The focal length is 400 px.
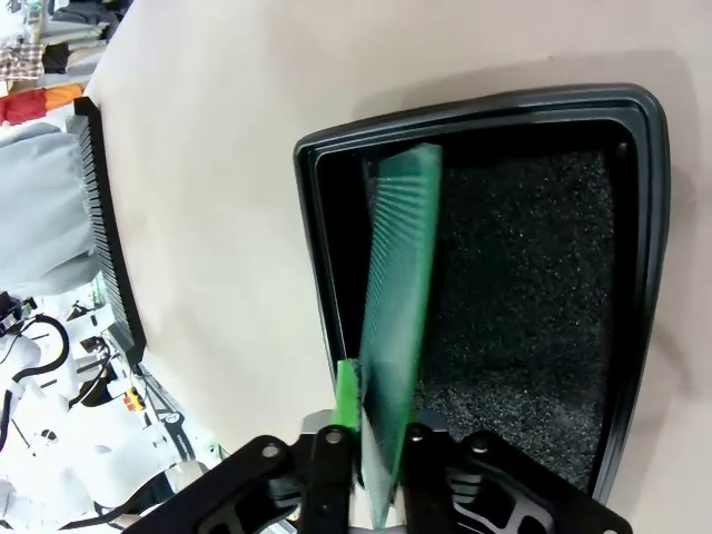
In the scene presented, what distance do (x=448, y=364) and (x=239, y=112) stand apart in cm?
19.7

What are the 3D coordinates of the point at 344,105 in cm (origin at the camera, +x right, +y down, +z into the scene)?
(-0.6, -7.8, 17.3)

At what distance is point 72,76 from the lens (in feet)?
10.010

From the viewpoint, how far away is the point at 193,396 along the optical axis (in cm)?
52.8

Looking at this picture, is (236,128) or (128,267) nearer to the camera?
(236,128)

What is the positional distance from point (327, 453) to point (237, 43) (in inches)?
9.43

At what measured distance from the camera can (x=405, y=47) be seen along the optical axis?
0.141 meters

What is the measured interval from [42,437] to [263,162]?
2605mm

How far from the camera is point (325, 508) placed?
77 mm

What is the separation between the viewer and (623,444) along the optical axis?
10.3cm

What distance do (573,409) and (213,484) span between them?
12.1cm

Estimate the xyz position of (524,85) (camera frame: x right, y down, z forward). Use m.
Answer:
(0.056, -0.063, 0.115)

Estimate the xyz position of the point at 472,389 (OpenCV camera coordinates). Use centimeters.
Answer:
(4.8, 4.8, 15.9)

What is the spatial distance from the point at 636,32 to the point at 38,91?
4524mm

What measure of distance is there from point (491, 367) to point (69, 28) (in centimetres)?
424.9

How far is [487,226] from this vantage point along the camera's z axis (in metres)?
0.135

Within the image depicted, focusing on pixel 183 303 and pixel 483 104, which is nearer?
pixel 483 104

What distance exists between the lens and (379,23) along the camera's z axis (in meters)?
0.145

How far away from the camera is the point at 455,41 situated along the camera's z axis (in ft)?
0.414

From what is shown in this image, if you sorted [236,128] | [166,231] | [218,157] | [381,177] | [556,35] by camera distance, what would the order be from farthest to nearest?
[166,231]
[218,157]
[236,128]
[381,177]
[556,35]

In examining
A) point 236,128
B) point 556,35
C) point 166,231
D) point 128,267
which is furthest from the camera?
point 128,267

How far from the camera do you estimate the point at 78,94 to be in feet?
10.506

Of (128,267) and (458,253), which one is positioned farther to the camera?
(128,267)
